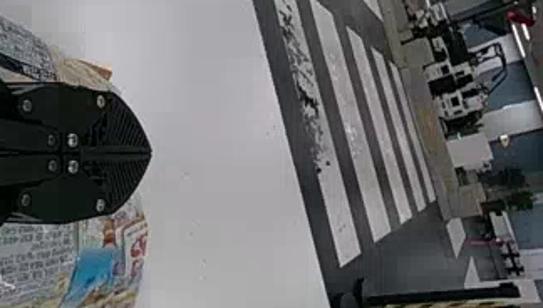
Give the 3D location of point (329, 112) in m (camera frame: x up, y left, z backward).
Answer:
(0.327, -0.456, -2.908)

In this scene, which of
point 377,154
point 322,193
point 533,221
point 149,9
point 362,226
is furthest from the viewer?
point 533,221

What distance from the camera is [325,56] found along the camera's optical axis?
3202mm

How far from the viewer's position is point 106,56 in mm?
322

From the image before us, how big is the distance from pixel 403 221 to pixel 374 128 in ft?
3.35

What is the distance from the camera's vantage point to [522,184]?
40.412ft

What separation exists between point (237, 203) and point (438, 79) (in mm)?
9020

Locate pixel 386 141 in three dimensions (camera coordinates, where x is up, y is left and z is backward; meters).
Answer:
(0.143, -1.294, -4.161)

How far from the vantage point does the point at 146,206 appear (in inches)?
12.39

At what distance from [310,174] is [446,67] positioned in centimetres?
733.1

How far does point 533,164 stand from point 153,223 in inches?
580.00

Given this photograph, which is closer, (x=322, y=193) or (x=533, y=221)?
(x=322, y=193)

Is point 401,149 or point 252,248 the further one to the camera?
point 401,149

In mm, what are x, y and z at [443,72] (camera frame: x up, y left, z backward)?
(1848, -3891, -8348)

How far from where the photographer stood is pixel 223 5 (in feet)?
1.69

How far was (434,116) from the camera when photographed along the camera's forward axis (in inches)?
285.78

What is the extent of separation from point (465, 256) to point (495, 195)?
7.24 meters

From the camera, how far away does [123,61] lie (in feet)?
1.10

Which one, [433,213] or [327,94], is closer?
[327,94]

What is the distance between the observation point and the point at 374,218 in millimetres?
3128

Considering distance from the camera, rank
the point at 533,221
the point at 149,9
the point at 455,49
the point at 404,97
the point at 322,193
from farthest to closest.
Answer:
the point at 533,221 → the point at 455,49 → the point at 404,97 → the point at 322,193 → the point at 149,9

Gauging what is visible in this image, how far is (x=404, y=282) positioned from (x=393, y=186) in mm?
976

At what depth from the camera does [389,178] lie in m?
3.87
